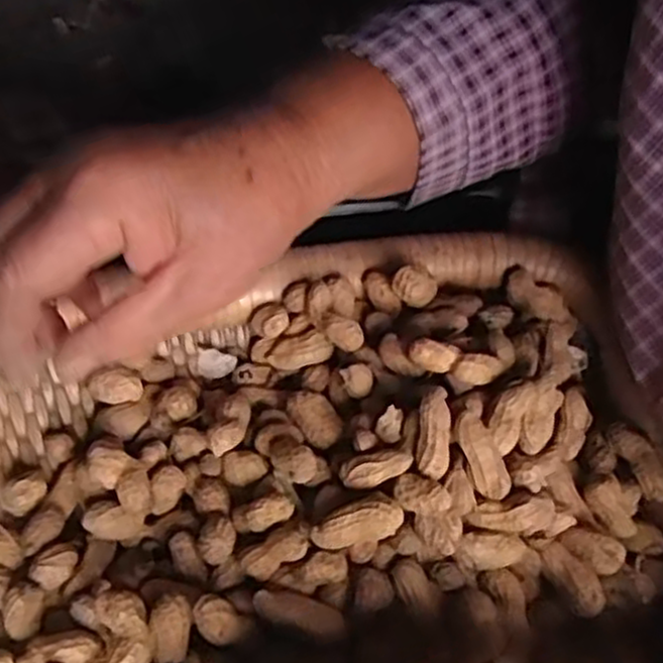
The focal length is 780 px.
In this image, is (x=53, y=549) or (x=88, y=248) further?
(x=53, y=549)

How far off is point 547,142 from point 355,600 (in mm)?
225

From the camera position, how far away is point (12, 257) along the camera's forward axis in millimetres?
252

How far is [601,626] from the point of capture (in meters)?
0.325

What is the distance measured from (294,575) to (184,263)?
129 millimetres

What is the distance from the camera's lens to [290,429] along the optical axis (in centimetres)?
33.0

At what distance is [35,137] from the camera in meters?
0.698

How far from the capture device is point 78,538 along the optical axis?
0.328 m

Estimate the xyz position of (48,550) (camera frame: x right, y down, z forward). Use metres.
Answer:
(-0.112, 0.087, 0.310)

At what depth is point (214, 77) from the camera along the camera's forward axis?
3.240 ft

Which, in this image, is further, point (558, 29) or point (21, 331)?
point (558, 29)

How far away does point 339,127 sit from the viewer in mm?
291

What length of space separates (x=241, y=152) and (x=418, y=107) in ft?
0.260

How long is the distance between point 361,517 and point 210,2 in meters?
0.872

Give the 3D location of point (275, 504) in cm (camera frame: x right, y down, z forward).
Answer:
(-2.2, 6.7, 30.4)

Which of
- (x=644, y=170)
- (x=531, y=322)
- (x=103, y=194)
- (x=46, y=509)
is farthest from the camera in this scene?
(x=531, y=322)

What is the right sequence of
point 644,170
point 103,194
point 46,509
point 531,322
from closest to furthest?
point 103,194 < point 644,170 < point 46,509 < point 531,322

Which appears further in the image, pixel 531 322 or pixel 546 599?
pixel 531 322

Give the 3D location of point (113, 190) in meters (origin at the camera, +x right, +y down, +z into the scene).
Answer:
(-0.069, -0.045, 0.249)

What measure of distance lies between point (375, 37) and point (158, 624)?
241mm

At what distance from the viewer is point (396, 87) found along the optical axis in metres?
0.302

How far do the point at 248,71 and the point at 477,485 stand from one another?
31.80 inches

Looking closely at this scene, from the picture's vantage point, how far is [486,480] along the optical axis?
12.14 inches
